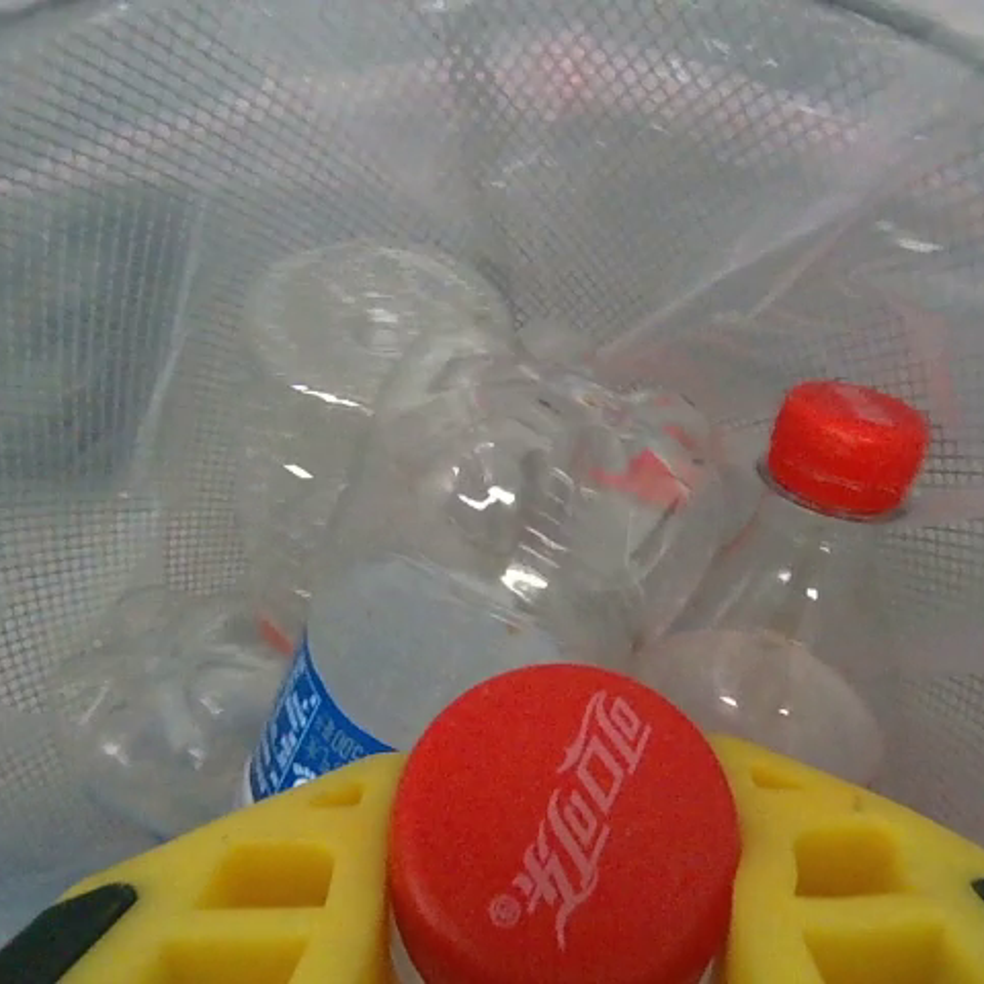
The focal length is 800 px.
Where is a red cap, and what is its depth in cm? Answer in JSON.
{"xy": [564, 835], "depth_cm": 6.2}
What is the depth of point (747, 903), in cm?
6.0
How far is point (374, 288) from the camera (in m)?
0.187
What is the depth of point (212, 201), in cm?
17.5
